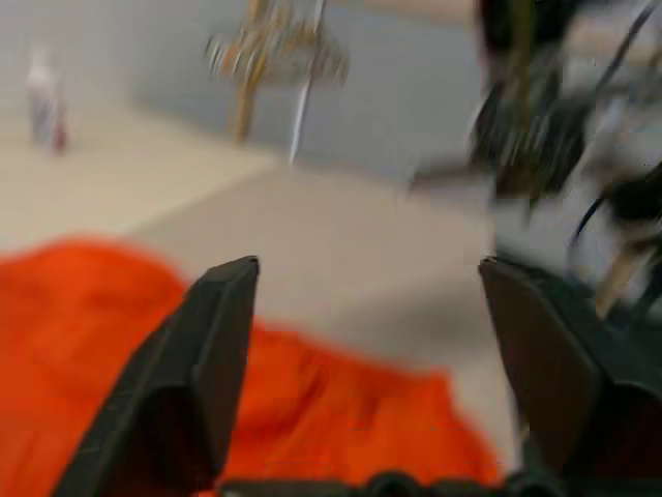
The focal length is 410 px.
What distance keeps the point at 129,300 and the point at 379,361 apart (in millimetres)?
196

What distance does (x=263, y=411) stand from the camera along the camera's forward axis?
23.5 cm

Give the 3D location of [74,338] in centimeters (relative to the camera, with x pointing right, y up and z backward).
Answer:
(-16.1, -5.6, -25.6)

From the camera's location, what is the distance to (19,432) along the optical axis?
0.674 feet

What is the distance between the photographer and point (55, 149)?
1.937 feet

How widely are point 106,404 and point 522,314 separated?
0.08 metres

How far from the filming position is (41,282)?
0.28 metres

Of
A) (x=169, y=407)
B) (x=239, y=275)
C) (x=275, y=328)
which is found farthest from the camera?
(x=275, y=328)

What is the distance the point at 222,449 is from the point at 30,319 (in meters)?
0.25

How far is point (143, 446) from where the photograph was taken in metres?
0.06

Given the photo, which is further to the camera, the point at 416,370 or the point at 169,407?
the point at 416,370

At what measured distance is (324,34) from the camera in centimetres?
83.8

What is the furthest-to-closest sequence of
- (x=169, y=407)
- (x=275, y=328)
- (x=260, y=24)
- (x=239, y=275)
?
(x=260, y=24) > (x=275, y=328) > (x=239, y=275) > (x=169, y=407)

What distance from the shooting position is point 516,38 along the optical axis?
0.22m

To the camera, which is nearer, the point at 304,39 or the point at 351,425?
the point at 351,425

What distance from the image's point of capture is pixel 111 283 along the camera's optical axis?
29.8cm

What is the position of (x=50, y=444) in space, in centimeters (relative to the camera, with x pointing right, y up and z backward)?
(-14.2, -9.9, -20.4)

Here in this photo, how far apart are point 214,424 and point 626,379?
2.55 inches

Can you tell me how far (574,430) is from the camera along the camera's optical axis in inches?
2.57

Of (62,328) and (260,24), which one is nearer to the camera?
(62,328)

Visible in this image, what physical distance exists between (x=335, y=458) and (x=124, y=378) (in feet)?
0.59

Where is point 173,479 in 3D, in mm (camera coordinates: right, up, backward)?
(-26, -38, -66)

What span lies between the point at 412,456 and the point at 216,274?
19.0 centimetres
